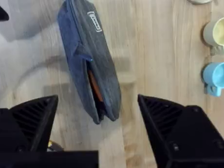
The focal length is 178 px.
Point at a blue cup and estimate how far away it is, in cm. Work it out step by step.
Position in the image: (217, 75)
Edge pixels: (218, 62), (218, 96)
Span in pixels = 96 − 62 = 34 px
Physical span ≈ 7.1 cm
Distance from the camera = focal length × physical span ÷ span in pixels = 178 × 7.1 ÷ 34 = 37.2 cm
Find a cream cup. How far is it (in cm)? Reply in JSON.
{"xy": [220, 31], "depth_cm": 38.1}
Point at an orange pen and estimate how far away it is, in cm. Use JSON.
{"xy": [94, 86], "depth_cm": 29.4}
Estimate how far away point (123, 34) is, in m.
0.368
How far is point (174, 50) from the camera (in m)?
0.390
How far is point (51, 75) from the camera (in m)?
0.362
